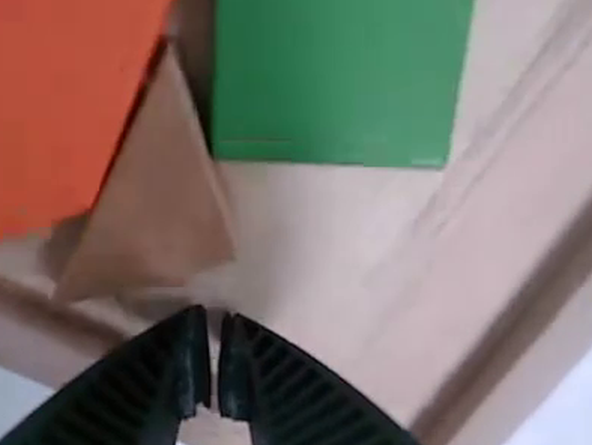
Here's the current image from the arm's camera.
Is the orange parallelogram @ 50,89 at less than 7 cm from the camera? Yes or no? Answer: no
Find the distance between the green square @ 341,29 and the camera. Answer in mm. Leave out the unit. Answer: 99
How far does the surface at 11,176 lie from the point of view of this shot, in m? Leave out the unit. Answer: 0.105
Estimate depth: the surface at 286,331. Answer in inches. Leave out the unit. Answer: 5.0
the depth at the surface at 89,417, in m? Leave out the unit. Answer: 0.097
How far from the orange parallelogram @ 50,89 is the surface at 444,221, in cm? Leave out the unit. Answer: 6.8
